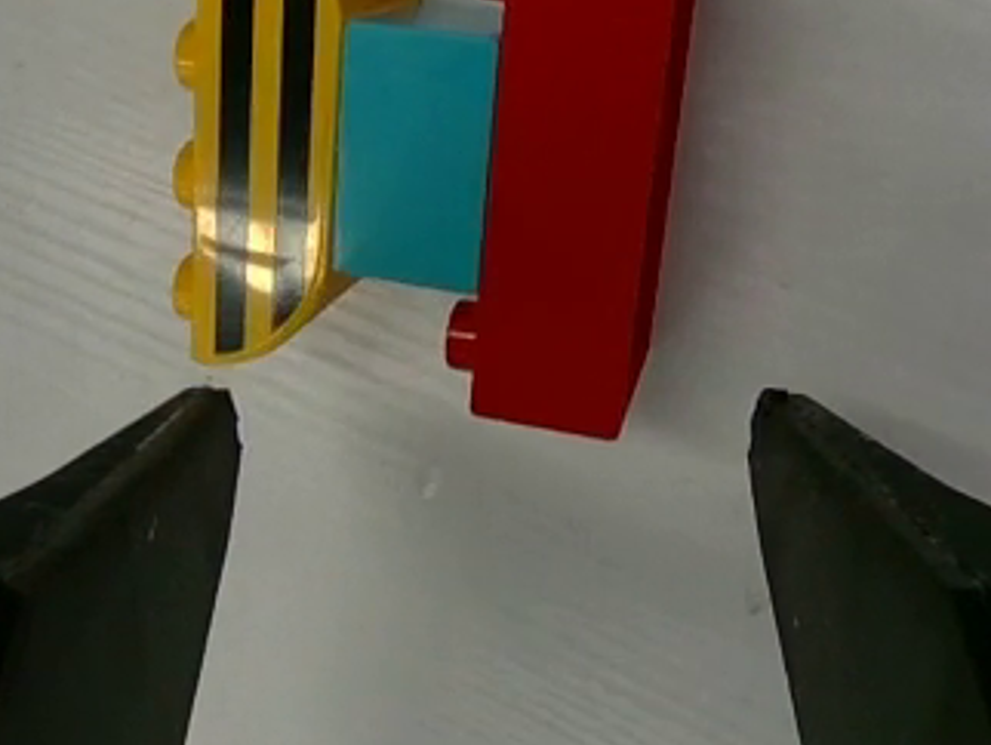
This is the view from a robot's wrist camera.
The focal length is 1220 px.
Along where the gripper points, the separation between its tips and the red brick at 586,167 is 0.016 m.
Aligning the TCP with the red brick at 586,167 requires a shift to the right.
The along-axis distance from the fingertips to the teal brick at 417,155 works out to 0.020 m.
